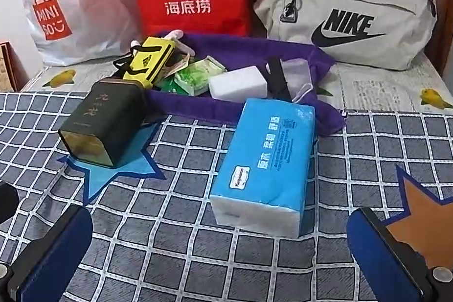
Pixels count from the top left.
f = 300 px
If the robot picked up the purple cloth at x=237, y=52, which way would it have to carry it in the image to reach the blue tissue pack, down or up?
Down.
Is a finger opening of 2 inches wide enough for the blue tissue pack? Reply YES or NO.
NO.
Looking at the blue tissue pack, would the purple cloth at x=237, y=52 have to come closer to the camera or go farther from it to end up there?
Closer.
